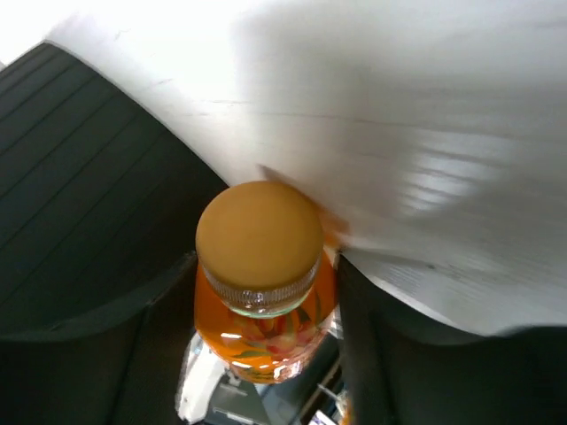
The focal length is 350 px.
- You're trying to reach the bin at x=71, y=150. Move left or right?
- Left
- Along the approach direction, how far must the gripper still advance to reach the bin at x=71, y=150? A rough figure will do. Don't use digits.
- Four centimetres
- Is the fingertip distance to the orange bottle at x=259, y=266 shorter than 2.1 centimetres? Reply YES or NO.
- NO
